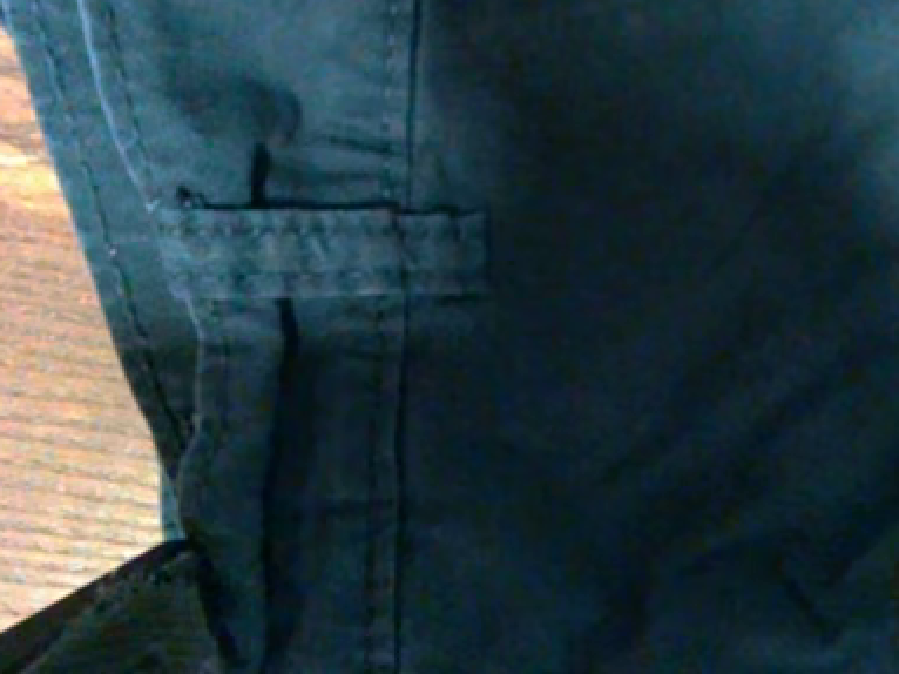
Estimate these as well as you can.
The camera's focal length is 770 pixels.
TCP approach offset of the navy fabric at pixel x=688, y=228 (centimetres) = 7.1
lateral correction for the navy fabric at pixel x=688, y=228 (centimetres) = 2.6 right
up-down alignment to the navy fabric at pixel x=688, y=228, tool frame (centimetres) = 2.0 up
